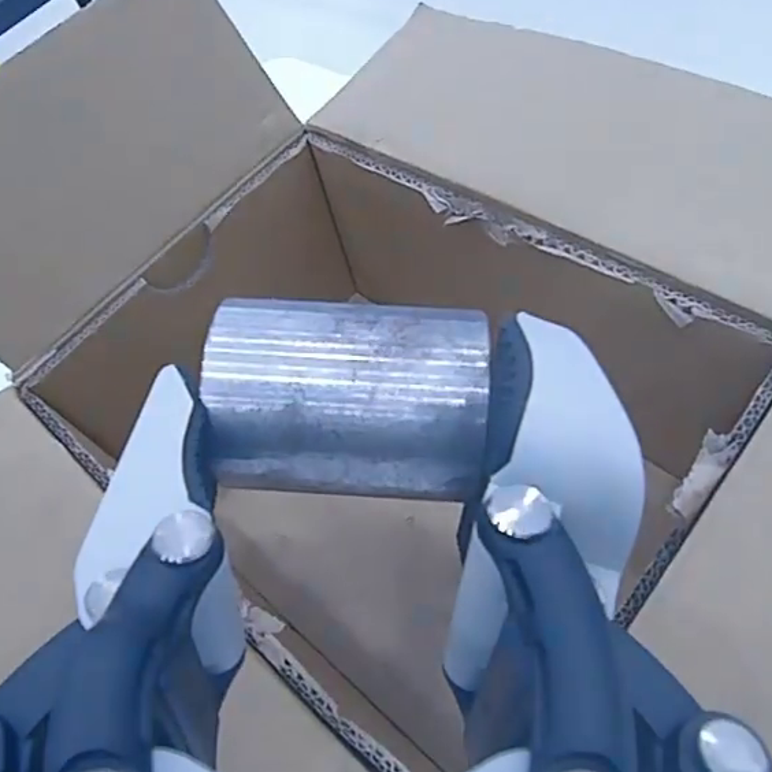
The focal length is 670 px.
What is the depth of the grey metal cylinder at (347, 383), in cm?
11.6
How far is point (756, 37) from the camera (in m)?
1.57
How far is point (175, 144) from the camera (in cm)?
36.6
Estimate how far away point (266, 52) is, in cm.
190.0
